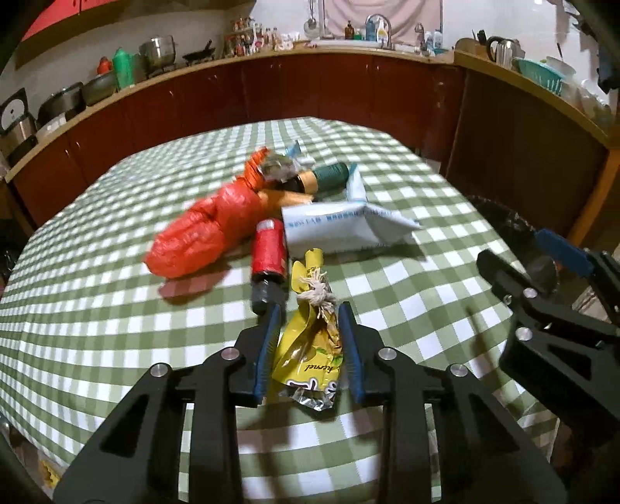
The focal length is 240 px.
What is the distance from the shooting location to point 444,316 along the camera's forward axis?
5.32 inches

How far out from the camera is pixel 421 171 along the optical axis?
261 mm

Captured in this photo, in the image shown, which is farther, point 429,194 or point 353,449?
point 429,194

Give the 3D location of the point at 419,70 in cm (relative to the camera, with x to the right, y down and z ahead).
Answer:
(70.3, -117.5, 110.6)

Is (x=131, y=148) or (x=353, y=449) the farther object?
(x=131, y=148)

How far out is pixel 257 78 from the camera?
1.506 m

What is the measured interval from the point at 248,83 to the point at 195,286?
201.0cm

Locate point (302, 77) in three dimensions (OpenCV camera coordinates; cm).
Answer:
(-7.1, -127.7, 141.9)

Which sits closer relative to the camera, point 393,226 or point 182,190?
point 393,226

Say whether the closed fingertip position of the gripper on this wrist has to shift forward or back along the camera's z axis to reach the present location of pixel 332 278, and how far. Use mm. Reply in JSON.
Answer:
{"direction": "forward", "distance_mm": 33}

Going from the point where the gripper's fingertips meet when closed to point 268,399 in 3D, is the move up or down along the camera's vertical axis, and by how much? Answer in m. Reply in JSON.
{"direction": "down", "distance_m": 0.044}

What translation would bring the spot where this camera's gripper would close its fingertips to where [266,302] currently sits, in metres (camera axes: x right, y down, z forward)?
(-0.025, -0.006, 0.000)

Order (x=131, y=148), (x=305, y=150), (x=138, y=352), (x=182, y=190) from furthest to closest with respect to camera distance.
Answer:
(x=131, y=148) → (x=305, y=150) → (x=182, y=190) → (x=138, y=352)

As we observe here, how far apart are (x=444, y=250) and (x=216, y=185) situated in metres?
0.252

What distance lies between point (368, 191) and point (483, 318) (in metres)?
0.157

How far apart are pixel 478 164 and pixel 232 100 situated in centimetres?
176.9

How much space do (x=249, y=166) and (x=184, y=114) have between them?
4.796 ft

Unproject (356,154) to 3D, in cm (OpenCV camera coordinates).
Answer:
(5.8, -12.4, 28.7)

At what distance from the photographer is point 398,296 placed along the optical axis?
0.150 m

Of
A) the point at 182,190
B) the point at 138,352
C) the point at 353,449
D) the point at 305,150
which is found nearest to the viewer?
the point at 353,449

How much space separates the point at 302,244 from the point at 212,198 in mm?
77

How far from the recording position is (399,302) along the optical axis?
14.6 centimetres

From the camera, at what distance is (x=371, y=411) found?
10.2cm

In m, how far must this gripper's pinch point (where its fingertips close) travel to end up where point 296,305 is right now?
0.022

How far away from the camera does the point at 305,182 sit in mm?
210

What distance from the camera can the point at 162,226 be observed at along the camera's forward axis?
0.219 m

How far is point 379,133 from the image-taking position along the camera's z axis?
0.355 meters
